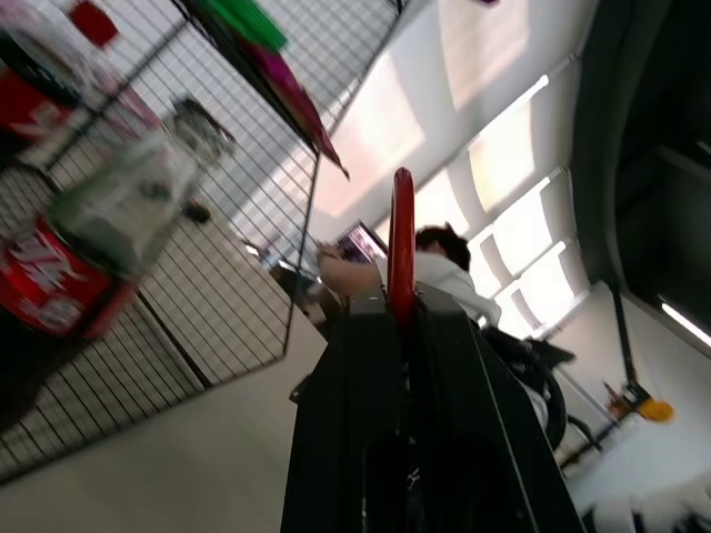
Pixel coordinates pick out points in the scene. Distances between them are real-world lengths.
**How far is pixel (72, 235) away from pixel (116, 388)?**
14.8 centimetres

**Identify whichever of pixel (22, 293) and pixel (236, 264) lies farther from the camera.**
Pixel (236, 264)

**Estimate the true distance between pixel (23, 331) and pixel (34, 291).**
2.0 centimetres

**Which sits further from the lens, pixel (72, 235) or pixel (111, 368)?**
Pixel (111, 368)

**Where along the depth axis is pixel (34, 291), counting from the camera?**
17.6 centimetres

**Depth estimate for pixel (116, 388), please.**
28.3 centimetres

**In this photo, does pixel (23, 331) lie less than 10 centimetres from the point the shot was taken from? True or false?**
False

